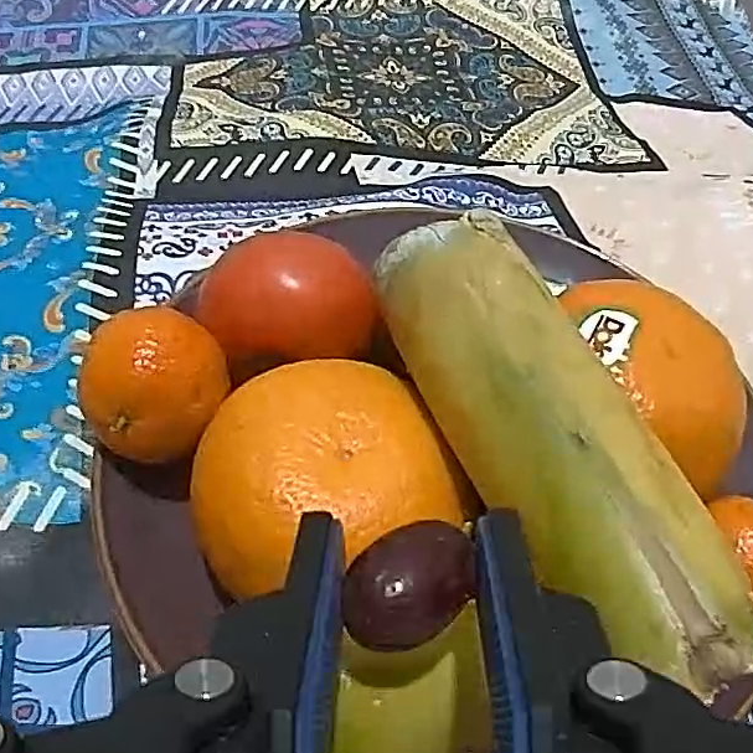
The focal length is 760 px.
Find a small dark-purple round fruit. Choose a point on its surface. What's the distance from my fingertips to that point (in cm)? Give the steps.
Where the fingertips would meet: at (415, 539), depth ≈ 13.1 cm
Small dark-purple round fruit: at (408, 587), depth ≈ 11.2 cm
Forward = object depth - fingertip depth = 11.2 - 13.1 = -1.9 cm
Right of the fingertips ≈ -0.1 cm
Down from the fingertips ≈ 0.3 cm
Total distance = √(forward² + right² + down²) = √((-1.9)² + (-0.1)² + 0.3²) = 1.9 cm
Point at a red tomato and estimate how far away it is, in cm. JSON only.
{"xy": [287, 295], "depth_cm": 18.7}
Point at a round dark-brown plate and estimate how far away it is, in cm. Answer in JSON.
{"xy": [123, 535], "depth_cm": 16.8}
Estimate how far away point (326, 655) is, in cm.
9.0
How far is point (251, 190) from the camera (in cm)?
30.1
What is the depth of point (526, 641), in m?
0.087
